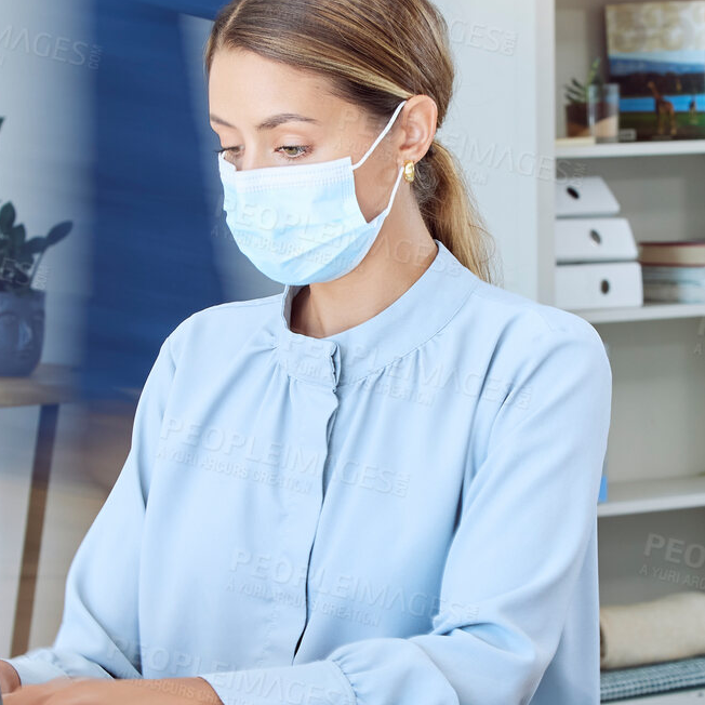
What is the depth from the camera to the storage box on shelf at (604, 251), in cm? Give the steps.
Edge pixels: (597, 176), (596, 309)
Real span across the view ~ 18.3 cm
Span in the image = sqrt((597 - 596)**2 + (309 - 176)**2) = 133 px
Focal length ~ 4530 px
Depth = focal length * real span / span in the image = 4530 * 18.3 / 133 = 623.3 cm
